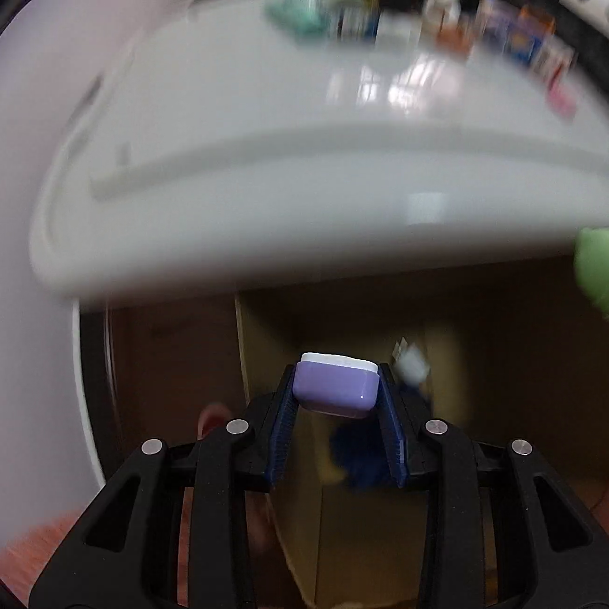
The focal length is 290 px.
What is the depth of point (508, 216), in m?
0.12
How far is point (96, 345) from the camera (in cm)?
43.2
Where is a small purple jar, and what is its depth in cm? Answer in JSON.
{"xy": [335, 388], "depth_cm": 10.1}
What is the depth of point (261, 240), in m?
0.12
